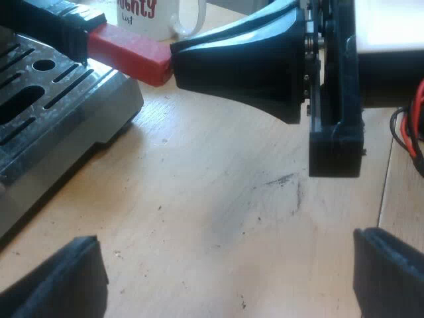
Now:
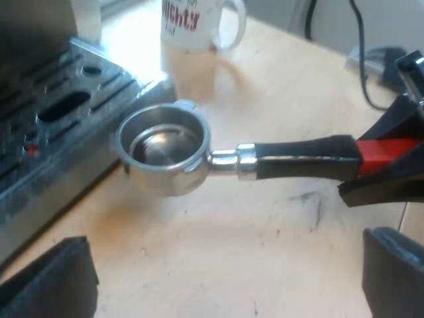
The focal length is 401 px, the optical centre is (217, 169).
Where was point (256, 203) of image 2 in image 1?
[234, 191]
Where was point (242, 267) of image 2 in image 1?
[224, 260]
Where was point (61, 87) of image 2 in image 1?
[12, 84]
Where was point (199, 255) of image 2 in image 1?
[178, 252]
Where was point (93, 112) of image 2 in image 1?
[47, 109]
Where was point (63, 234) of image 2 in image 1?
[28, 245]
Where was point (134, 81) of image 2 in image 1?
[90, 70]
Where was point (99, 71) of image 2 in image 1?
[52, 63]
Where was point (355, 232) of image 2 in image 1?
[337, 210]
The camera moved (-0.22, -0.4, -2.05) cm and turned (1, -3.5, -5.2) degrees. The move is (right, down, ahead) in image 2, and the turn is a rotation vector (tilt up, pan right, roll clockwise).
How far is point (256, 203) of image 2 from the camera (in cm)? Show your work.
In image 1: (234, 191)
Lens distortion: small
With the camera's turn undone = (234, 191) rotated by (-1, 3.5, 5.2) degrees = (256, 201)
Shift in y = 201 - 203 = -2 px, too small to triangulate
Estimated depth ≈ 38.2 cm
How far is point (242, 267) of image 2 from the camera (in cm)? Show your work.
In image 1: (224, 260)
Lens distortion: small
With the camera's turn undone = (224, 260) rotated by (-1, 3.5, 5.2) degrees = (240, 269)
Shift in x = 240 - 242 = -2 px, too small to triangulate
Estimated depth ≈ 33.1 cm
